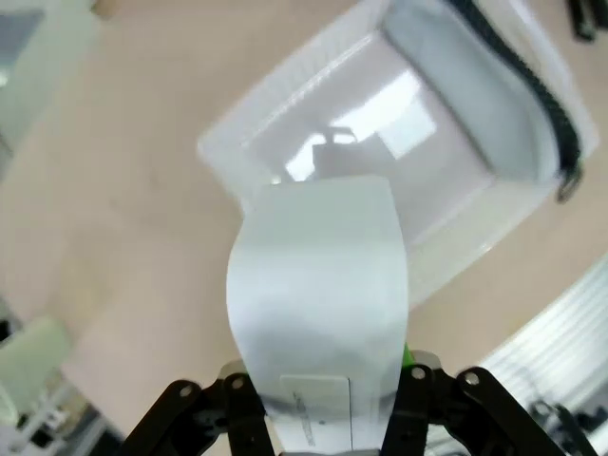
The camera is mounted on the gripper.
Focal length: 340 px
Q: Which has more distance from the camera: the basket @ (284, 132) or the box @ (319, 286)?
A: the basket
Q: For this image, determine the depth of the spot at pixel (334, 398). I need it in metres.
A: around 0.10m
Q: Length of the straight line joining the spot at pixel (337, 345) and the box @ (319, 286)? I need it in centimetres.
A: around 2cm
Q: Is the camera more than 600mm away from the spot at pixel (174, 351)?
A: no
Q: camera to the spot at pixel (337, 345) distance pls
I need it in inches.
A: around 3in
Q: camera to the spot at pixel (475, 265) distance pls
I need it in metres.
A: around 0.34m
